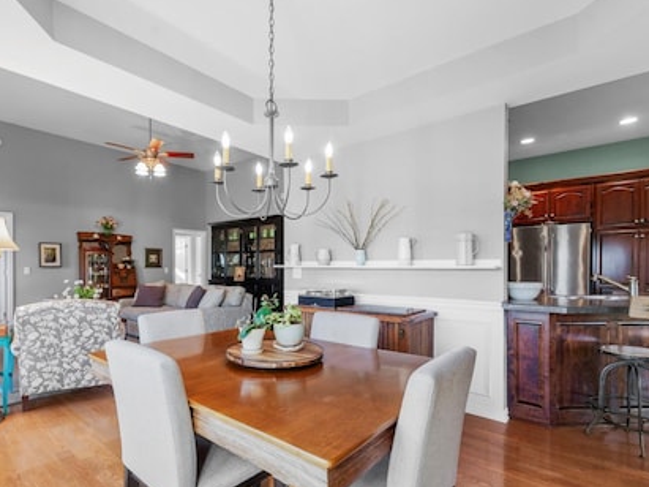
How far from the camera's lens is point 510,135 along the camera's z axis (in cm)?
529

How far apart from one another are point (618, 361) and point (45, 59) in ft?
13.7

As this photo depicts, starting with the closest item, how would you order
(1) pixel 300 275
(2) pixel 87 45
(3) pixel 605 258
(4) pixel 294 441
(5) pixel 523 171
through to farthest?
(4) pixel 294 441, (2) pixel 87 45, (1) pixel 300 275, (3) pixel 605 258, (5) pixel 523 171

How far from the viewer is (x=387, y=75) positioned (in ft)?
10.5

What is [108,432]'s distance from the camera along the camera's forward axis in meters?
2.47

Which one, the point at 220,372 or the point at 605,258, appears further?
the point at 605,258

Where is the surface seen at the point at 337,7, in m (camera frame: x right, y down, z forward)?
(0.05, -1.34, 2.38)

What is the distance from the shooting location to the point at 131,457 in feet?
4.28

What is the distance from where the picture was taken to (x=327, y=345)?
214cm

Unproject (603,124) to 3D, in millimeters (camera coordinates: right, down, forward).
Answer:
(3108, -1312, 4991)

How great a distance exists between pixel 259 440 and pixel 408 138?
315 centimetres

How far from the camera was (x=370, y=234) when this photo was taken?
3.81 meters

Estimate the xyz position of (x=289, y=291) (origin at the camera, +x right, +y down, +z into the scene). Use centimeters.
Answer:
(-42, 56, 435)

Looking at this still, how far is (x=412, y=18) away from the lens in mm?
2542

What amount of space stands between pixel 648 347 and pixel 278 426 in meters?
3.38

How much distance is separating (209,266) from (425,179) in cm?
578

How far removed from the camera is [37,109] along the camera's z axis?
17.2 ft

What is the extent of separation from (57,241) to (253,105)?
5002 millimetres

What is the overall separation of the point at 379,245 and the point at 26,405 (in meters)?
3.35

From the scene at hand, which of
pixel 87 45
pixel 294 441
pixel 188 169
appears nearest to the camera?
pixel 294 441

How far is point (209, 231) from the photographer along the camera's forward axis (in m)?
8.19

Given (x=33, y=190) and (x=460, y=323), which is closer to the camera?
(x=460, y=323)

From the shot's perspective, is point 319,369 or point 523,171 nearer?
point 319,369
